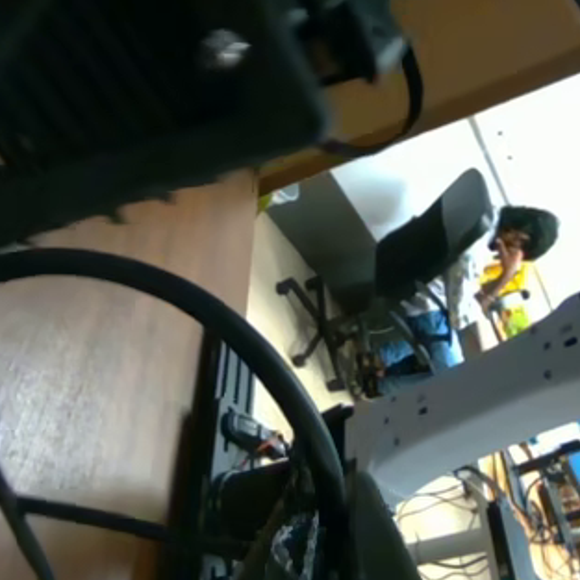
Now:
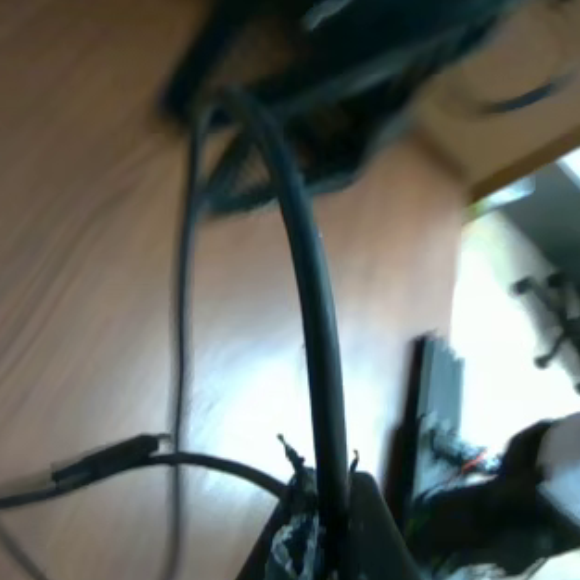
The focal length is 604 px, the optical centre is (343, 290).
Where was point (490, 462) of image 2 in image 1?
[280, 445]
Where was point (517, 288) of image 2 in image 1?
[279, 288]
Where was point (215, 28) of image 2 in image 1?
moved
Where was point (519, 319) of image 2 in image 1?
[281, 318]
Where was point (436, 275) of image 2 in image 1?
[229, 261]
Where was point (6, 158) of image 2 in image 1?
out of view
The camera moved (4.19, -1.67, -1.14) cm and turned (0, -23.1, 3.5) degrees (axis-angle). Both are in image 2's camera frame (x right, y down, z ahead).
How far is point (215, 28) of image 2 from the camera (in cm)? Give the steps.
Same point in image 1: it moved, so can't triangulate
Depth by eye ≈ 19.2 cm
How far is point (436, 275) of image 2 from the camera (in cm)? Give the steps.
Same point in image 1: (229, 261)
Lens distortion: small
With the camera's turn undone = (229, 261) rotated by (0, 23.1, -3.5) degrees = (474, 260)
Parallax in x = 474 − 436 = 38 px
Pixels from centre = 474 − 343 = 131 px
Depth = (focal length × move right − pixels from centre × move ahead) / parallax = (604 × 4.19 − 131 × (-1.14)) / 38 = (2530.76 − (-149.34)) / 38 = 2680.1 / 38 = 70.5 cm
